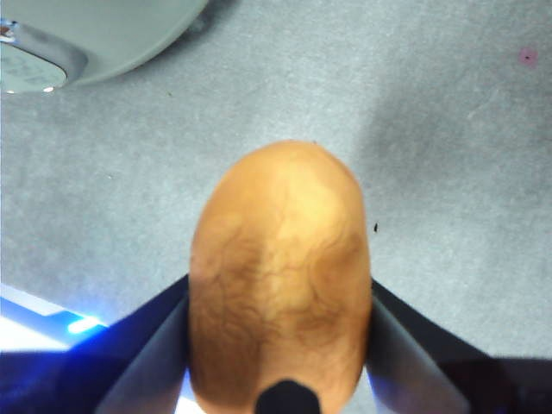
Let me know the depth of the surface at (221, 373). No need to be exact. Maybe 9 cm.
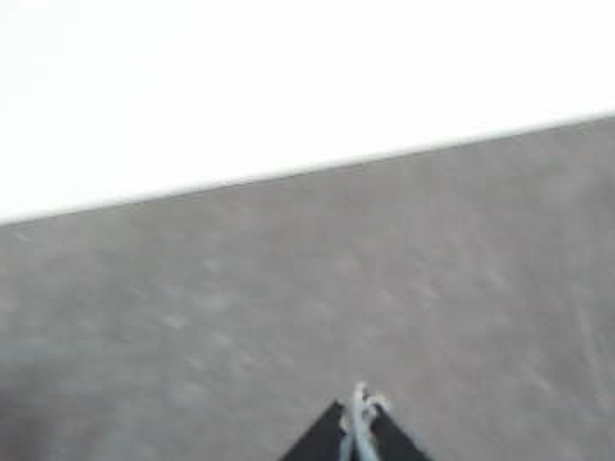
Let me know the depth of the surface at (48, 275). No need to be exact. Maybe 67 cm.
